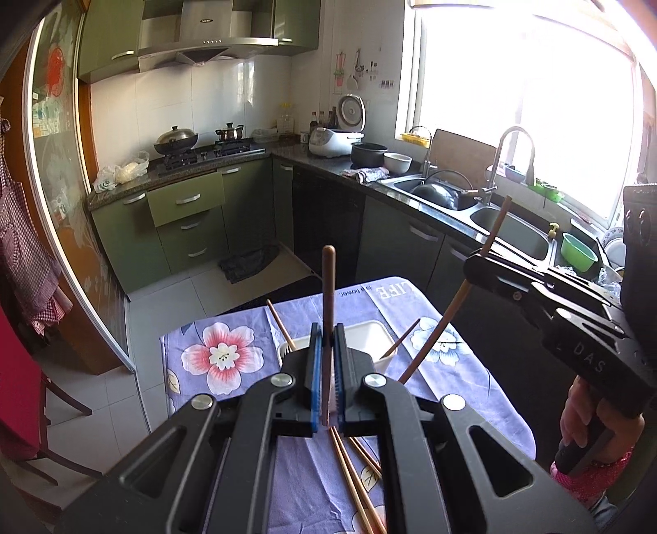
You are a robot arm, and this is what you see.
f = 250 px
The spot at pixel (298, 165) is more remote from the camera than the white utensil holder at pixel (372, 335) by 41.0 inches.
The stove at pixel (205, 152) is more remote from the camera than the purple floral cloth at pixel (460, 370) by 44.0 inches.
The double sink at pixel (513, 234) is more remote from the camera than the spot at pixel (286, 382) by 33.1 inches.
The spot at pixel (254, 72) is more remote from the camera than the spot at pixel (417, 389) by 47.0 inches.
The spot at pixel (242, 219) is more remote from the camera than the spot at pixel (495, 411) by 54.1 inches.
The z-distance from the camera to the spot at pixel (341, 181) is 44.7 inches.
